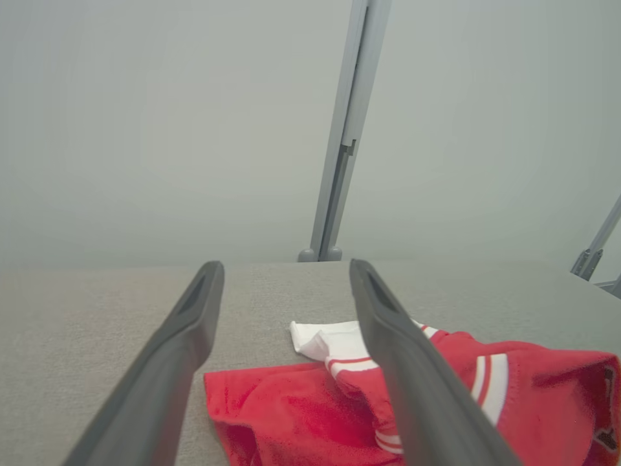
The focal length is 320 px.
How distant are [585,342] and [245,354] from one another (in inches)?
15.30

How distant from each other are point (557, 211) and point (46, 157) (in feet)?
4.243

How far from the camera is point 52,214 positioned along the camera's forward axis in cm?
54.8

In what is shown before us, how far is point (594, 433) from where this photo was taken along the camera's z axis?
20.2 cm

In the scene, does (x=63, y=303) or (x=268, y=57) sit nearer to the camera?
(x=63, y=303)

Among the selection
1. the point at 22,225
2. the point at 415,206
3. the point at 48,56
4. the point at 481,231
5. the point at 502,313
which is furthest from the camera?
the point at 481,231

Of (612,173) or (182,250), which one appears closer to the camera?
(182,250)

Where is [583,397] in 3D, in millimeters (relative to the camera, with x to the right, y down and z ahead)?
(170, 103, 195)

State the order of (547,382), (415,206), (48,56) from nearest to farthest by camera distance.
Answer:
(547,382)
(48,56)
(415,206)

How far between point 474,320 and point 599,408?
6.92 inches

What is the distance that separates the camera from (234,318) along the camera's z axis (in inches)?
12.38

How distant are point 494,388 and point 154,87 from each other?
604mm

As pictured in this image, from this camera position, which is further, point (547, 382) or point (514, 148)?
point (514, 148)

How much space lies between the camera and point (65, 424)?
191 mm

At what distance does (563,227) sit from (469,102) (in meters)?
0.604

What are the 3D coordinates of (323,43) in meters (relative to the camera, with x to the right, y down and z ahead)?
(0.023, -0.343, 0.589)

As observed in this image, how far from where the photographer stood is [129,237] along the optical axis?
2.019 feet

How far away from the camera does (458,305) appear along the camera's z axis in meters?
0.403

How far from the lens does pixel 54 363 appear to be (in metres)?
0.233

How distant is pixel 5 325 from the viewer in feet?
0.862

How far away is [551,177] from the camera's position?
913mm

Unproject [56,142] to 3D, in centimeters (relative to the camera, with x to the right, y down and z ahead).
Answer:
(-42.6, -15.3, 50.5)

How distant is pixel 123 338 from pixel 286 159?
47.7 cm
